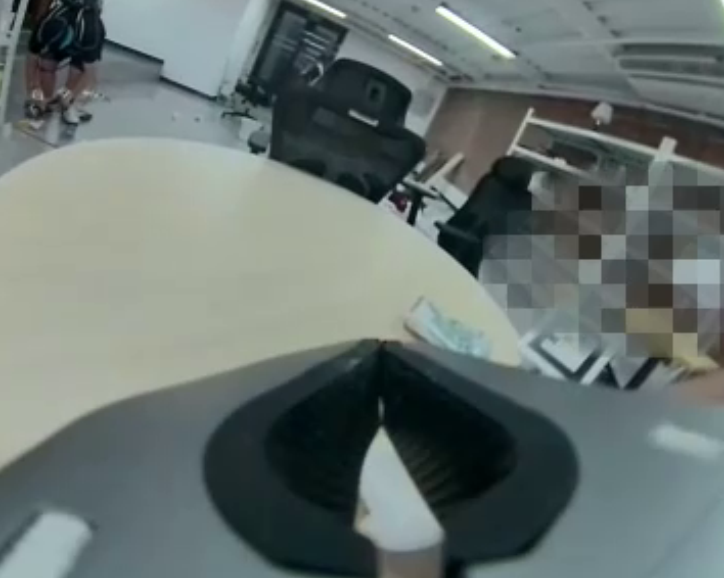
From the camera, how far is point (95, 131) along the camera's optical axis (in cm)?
179.4

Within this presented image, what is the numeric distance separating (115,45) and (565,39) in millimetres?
6505

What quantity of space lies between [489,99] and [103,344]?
5242mm

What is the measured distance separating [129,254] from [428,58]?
16.599 feet

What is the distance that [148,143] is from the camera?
0.583 meters

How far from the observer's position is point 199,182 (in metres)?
0.564

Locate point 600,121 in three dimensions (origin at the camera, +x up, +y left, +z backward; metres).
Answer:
(1.546, -2.459, -2.315)

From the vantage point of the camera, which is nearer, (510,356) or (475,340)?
(475,340)

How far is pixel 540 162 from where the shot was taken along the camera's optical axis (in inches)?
128.05

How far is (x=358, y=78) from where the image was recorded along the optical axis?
0.724 metres

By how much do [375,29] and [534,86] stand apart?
269.0cm

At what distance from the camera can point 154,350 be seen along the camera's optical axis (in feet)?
0.895

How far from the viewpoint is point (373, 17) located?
359.4 centimetres

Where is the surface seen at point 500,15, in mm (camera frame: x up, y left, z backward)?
(3186, -1709, -2526)

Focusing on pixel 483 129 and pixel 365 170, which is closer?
pixel 365 170

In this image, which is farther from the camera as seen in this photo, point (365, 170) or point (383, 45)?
point (383, 45)

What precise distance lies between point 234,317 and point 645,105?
13.798 feet

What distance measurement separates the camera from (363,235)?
71.4cm

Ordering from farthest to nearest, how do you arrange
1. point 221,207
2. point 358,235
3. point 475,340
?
point 358,235, point 221,207, point 475,340

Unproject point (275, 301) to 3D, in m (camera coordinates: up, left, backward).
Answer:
(-0.019, 0.114, -0.411)

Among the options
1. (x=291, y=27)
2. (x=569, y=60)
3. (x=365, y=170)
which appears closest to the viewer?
(x=365, y=170)

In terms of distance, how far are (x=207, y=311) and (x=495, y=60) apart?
543.7cm

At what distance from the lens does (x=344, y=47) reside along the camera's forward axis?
12.475 feet
